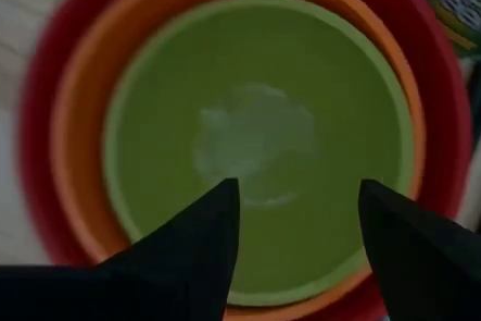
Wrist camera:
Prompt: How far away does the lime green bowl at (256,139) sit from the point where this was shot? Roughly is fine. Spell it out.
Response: twenty-seven centimetres

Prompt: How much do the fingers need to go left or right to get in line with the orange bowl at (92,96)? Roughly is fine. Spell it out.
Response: left by twelve centimetres

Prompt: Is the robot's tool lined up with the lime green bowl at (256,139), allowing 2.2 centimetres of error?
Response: no

